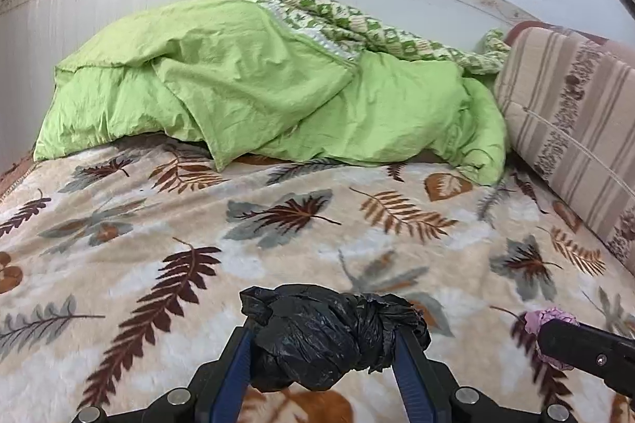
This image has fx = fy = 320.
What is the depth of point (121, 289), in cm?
26.9
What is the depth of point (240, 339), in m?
0.11
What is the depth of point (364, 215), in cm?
45.3
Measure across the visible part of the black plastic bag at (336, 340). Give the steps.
Real size ≈ 3.5 cm
Opposite edges: (333, 290), (339, 379)
Size in pixels = √((339 - 333)² + (379 - 290)²) = 89 px
